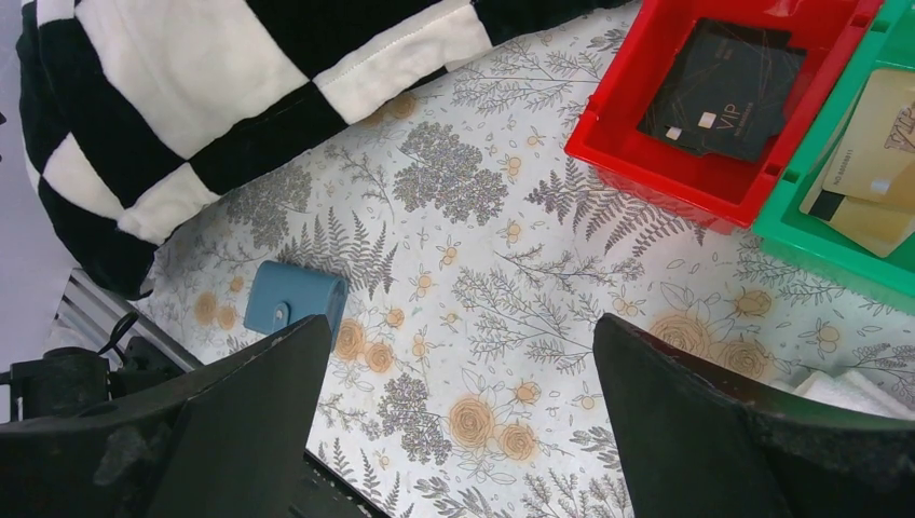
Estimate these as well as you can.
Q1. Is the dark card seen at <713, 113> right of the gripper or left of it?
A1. Right

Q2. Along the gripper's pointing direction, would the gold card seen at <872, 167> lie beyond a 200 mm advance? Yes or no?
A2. No

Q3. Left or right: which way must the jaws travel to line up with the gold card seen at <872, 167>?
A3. Right

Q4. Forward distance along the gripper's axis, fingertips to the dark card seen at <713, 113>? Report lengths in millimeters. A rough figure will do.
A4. 210 mm

